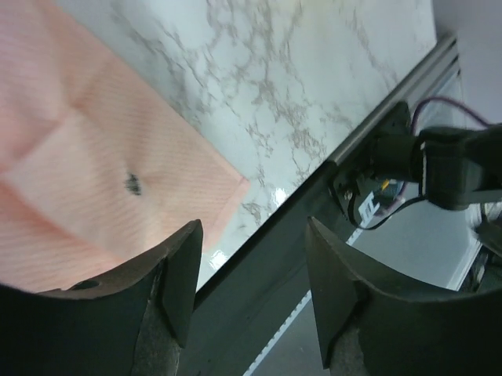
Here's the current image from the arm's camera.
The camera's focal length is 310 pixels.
* **the cloth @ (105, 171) forward distance from tips along the gripper's axis:** 5.2 centimeters.
* **the cloth side relative to gripper (left/right):** Left.
